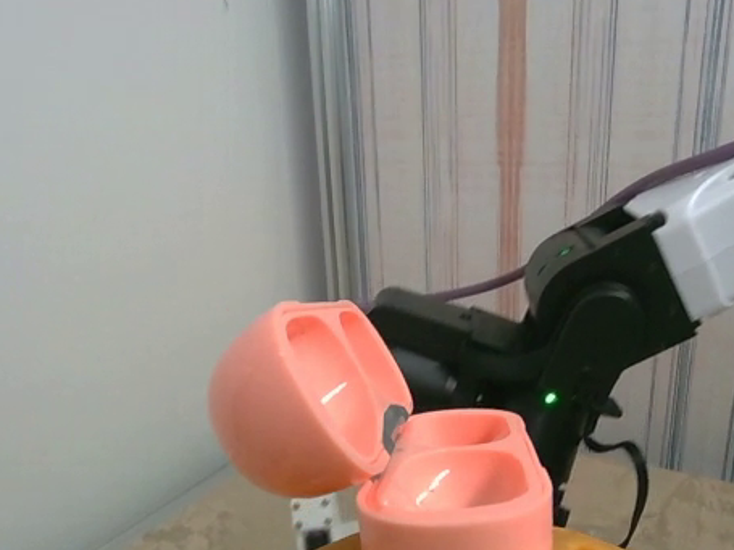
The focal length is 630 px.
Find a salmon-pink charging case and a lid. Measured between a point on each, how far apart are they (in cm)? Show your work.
Salmon-pink charging case: pixel (473, 478), depth ≈ 6.9 cm
Lid: pixel (279, 434), depth ≈ 6.4 cm
Gap across the image ≈ 2.1 cm
Depth gap = 6.9 − 6.4 = 0.5 cm
Total distance = √(gap across the image² + depth gap²) = √(2.1² + 0.5²) = 2.2 cm
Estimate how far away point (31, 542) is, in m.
0.625
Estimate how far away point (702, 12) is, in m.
0.646
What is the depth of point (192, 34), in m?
0.703
